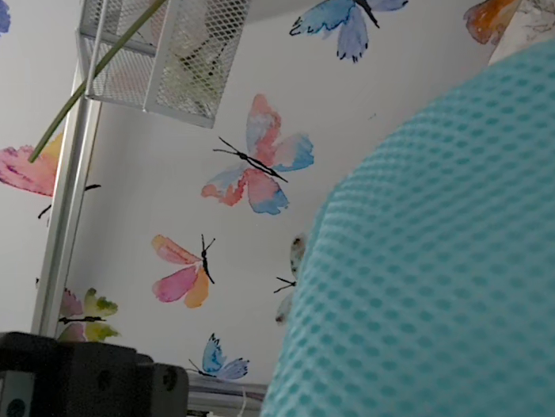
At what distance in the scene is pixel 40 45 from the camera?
0.585 metres

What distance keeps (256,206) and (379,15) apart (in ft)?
0.871

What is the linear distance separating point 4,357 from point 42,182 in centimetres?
54.6

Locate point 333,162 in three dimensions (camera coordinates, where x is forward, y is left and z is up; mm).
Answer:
(695, -76, 53)

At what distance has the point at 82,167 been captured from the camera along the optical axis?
0.593m

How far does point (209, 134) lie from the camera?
656 millimetres

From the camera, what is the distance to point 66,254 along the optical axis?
65.9 centimetres

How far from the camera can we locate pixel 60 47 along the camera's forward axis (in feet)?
1.931

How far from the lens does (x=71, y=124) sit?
0.580m

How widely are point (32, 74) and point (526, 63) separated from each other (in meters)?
0.592

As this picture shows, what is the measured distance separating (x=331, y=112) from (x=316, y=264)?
22.50 inches

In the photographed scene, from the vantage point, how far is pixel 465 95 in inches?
4.25

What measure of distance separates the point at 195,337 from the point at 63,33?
42.2 cm

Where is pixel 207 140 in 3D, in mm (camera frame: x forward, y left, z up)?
(658, 82, 74)

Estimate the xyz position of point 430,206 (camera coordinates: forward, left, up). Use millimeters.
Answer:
(100, -29, 0)

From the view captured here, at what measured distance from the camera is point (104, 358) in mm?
166

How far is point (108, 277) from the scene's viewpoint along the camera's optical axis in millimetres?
722
